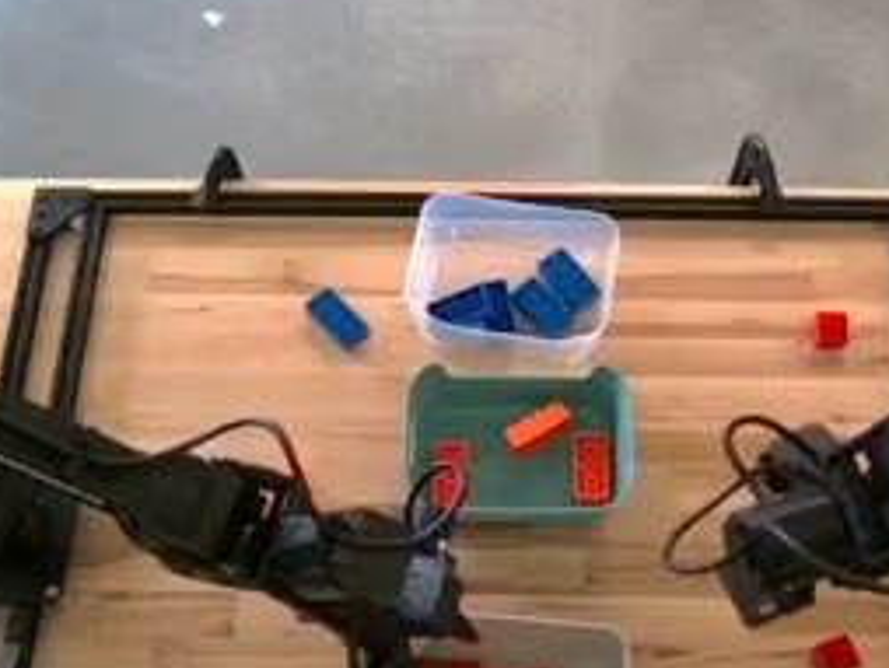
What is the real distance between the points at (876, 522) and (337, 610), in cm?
36.4
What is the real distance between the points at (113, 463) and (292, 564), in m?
0.131
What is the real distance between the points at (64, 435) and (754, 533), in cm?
43.4
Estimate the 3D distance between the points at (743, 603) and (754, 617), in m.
0.012
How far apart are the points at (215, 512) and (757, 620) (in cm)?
38.3
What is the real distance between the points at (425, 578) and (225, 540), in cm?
14.1
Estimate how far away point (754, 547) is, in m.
0.703
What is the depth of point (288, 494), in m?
0.750
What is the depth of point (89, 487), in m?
0.696
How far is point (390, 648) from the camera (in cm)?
81.1
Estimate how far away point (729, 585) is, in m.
0.798
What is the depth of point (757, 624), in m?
0.788
